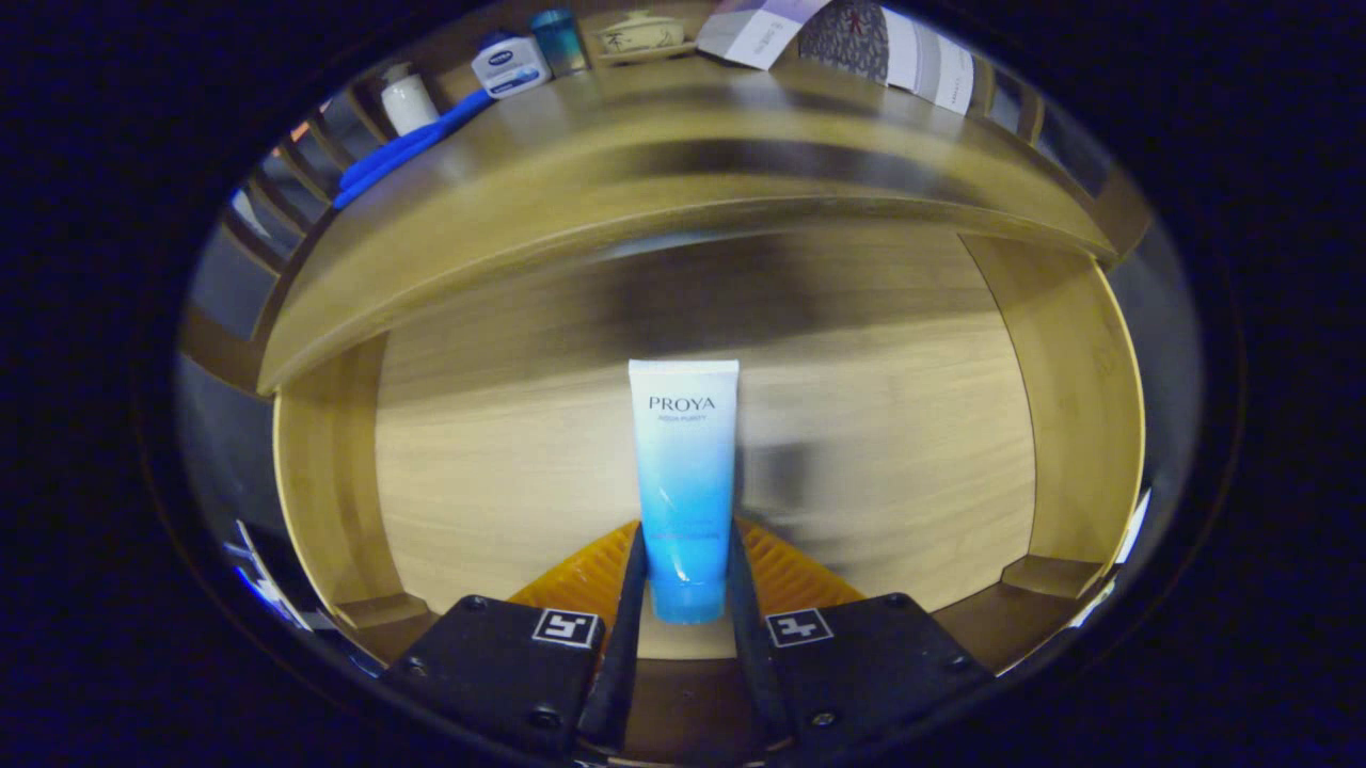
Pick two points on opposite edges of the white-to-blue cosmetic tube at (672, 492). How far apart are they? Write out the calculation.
Actual size: about 3.5 cm
Edge pixels: (638, 492), (733, 492)
Size in the image = 733 - 638 = 95 px
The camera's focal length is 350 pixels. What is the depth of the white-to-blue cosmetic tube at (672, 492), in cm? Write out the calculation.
Distance = focal length * actual size / size in the image = 350 * 3.5 / 95 = 12.9 cm
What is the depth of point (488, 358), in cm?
19.7
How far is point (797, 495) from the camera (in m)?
0.15
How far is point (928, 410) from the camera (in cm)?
15.2
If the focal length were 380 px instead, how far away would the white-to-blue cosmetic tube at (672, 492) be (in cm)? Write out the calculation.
Distance = focal length * actual size / size in the image = 380 * 3.5 / 95 = 14.0 cm
